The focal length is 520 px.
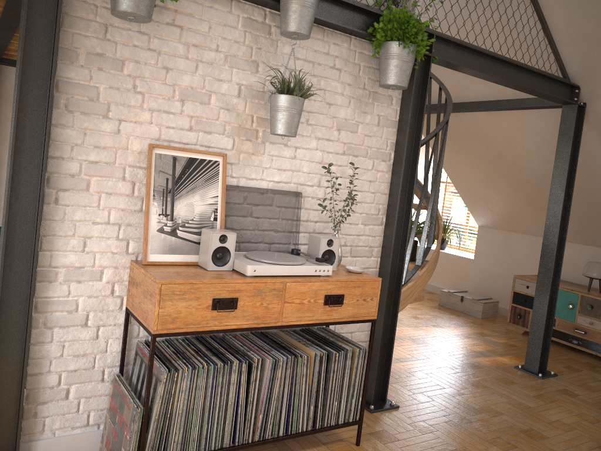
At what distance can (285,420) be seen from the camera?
2.65m

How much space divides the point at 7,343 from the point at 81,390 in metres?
0.43

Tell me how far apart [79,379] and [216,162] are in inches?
49.0

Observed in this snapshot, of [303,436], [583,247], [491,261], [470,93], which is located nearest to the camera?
[303,436]

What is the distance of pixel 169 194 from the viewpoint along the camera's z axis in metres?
2.56

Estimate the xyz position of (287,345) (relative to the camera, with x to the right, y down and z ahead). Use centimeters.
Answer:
(-7, 76, 280)

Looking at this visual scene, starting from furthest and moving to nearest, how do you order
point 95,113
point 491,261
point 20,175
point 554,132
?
1. point 491,261
2. point 554,132
3. point 95,113
4. point 20,175

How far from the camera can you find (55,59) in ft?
7.24

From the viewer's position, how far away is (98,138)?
7.96 feet

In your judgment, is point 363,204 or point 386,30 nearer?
point 386,30

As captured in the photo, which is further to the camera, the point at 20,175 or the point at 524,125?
the point at 524,125

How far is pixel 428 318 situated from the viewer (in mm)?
6070

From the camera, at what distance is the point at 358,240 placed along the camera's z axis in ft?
11.0

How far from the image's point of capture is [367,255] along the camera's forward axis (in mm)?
3415

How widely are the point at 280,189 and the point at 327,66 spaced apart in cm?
80

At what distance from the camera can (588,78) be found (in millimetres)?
4262

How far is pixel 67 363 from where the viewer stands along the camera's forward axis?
2.46 m

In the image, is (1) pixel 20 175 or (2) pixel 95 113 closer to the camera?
(1) pixel 20 175

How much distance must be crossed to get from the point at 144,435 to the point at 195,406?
0.25 metres

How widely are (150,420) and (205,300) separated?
1.85 feet

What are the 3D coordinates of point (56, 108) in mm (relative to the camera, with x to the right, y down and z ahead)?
(-1089, -421, 2316)

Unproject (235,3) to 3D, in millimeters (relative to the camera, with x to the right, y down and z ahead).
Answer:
(-342, -1046, 2720)

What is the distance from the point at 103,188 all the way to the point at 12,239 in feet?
1.45
